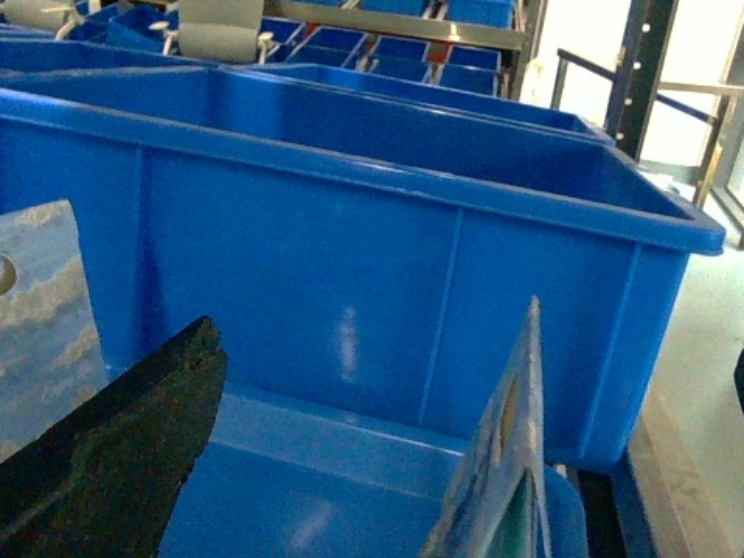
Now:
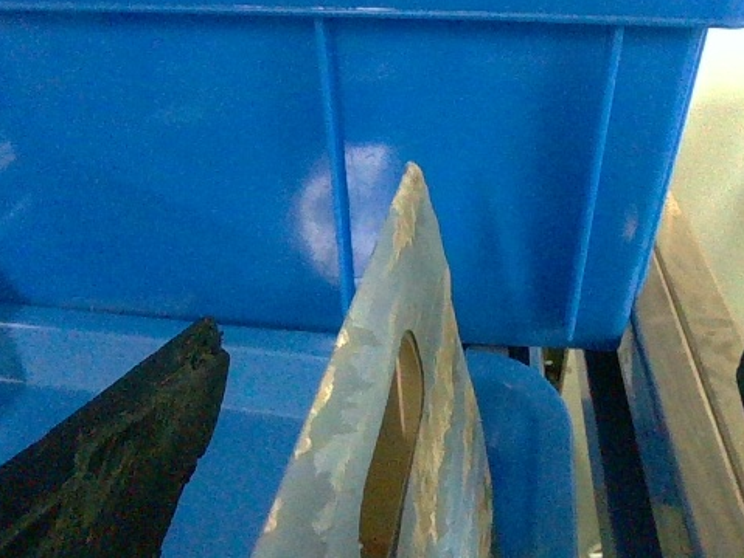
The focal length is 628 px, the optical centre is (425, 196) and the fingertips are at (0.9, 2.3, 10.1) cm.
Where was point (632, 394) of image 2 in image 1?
[623, 508]
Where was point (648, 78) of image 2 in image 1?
[651, 279]
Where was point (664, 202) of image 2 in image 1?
[652, 373]
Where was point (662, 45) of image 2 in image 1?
[661, 258]
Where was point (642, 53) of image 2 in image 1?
[648, 261]
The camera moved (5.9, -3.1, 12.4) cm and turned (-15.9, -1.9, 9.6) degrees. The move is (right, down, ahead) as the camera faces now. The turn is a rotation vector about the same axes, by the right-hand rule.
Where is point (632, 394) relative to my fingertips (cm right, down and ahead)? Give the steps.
Match in image 1: (623, 508)
Lens distortion: small
Without the rotation = (623, 508) rotated by (15.9, 1.9, -9.6) degrees = (661, 281)
Disparity in y = 281 − 394 = -113 px
Pixels from centre = 281 − 196 = 85 px
Depth = (focal length × move down − pixels from centre × move ahead) / disparity = (628 × (-3.1) − 85 × 12.4) / (-113) = (-1946.8 − 1054) / (-113) = -3000.8 / (-113) = 26.6 cm
Right of the camera = (x − centre x) × depth / focal length = (632 − 425) × 26.6 / 628 = 8.8 cm
Down from the camera = (y − centre y) × depth / focal length = (394 − 196) × 26.6 / 628 = 8.4 cm
Offset = (right, down, depth) − fingertips = (8.8, 8.4, 26.6) − (0.9, 2.3, 10.1) = (7.9, 6.1, 16.5) cm
Is that point where the fingertips would close? no
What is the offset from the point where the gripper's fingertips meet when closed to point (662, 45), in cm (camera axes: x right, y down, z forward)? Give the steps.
Match in image 1: (661, 258)
Lens distortion: small, but the shift is too small to rely on once the turn is undone
Depth by eye ≈ 20.8 cm
Right of the camera = (x − centre x) × depth / focal length = (662 − 425) × 20.8 / 628 = 7.8 cm
Down from the camera = (y − centre y) × depth / focal length = (45 − 196) × 20.8 / 628 = -5.0 cm
Offset = (right, down, depth) − fingertips = (7.8, -5.0, 20.8) − (0.9, 2.3, 10.1) = (6.9, -7.3, 10.7) cm
Is that point where the fingertips would close? no
